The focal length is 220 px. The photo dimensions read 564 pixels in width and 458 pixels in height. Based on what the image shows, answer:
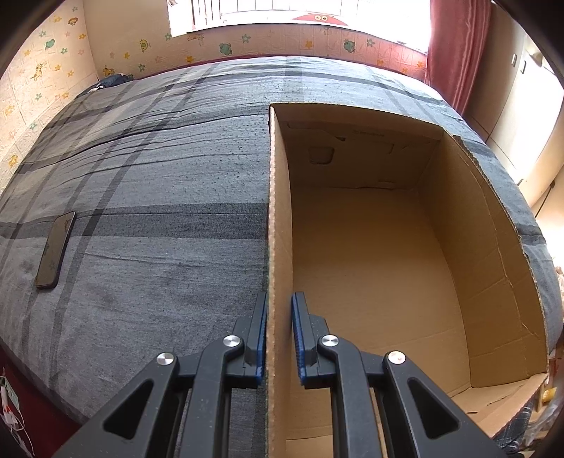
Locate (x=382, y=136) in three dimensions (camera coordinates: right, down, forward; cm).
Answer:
(11.9, -12.4, 20.6)

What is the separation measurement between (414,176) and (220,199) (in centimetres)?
26.7

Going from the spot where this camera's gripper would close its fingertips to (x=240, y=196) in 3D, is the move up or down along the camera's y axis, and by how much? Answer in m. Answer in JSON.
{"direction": "up", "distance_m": 0.094}

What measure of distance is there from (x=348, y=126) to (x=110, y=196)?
0.37 m

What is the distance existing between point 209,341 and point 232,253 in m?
0.09

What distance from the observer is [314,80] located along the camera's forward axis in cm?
51.0

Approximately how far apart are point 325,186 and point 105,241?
312mm

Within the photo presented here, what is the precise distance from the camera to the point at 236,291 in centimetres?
20.0

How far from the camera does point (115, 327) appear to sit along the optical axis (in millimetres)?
170

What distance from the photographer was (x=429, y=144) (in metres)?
0.20

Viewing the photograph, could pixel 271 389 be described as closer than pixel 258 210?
Yes

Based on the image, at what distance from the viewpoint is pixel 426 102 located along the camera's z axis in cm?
51.4

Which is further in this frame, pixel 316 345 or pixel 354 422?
pixel 316 345

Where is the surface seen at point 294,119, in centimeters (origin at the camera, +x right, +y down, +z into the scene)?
(1.7, -12.7, 19.6)

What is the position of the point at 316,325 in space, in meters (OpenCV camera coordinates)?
(0.017, 0.036, 0.091)

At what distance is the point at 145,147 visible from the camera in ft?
1.16

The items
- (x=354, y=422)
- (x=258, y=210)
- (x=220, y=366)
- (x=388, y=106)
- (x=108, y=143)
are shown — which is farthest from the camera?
(x=388, y=106)

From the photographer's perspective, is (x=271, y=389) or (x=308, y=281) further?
(x=308, y=281)

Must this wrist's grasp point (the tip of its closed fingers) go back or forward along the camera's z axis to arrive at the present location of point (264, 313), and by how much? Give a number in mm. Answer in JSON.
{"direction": "back", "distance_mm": 36}

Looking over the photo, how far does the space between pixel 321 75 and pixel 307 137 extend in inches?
21.67

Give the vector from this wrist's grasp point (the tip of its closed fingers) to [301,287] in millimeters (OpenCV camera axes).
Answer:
(22, 6, 71)

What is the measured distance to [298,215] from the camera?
0.25 meters

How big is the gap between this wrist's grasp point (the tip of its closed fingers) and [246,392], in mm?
95

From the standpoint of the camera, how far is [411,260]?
0.21 metres

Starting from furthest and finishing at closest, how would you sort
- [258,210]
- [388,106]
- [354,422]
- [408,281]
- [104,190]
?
[388,106] → [104,190] → [258,210] → [408,281] → [354,422]

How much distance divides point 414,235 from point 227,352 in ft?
0.82

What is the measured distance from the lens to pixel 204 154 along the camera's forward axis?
0.32 metres
